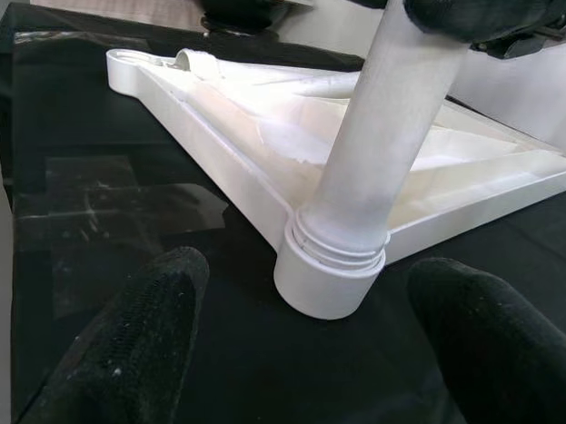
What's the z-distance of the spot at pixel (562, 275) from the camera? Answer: 282 millimeters
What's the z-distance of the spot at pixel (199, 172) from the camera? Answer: 272 millimeters
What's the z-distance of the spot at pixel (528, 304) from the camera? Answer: 71 millimeters
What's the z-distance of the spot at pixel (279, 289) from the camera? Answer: 185 millimeters
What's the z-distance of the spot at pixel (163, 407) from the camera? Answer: 67 millimeters
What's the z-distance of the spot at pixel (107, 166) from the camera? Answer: 250 millimeters
